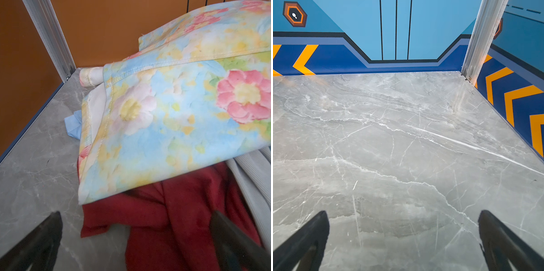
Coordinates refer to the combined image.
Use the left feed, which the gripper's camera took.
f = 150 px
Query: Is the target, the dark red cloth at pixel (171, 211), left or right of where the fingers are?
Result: right
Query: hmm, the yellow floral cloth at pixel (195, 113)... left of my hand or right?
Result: right
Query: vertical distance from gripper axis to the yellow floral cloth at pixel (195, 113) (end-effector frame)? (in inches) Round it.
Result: up: 2
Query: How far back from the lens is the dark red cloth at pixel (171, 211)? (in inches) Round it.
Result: 5
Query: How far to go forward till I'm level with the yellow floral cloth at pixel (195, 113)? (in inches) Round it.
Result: 2
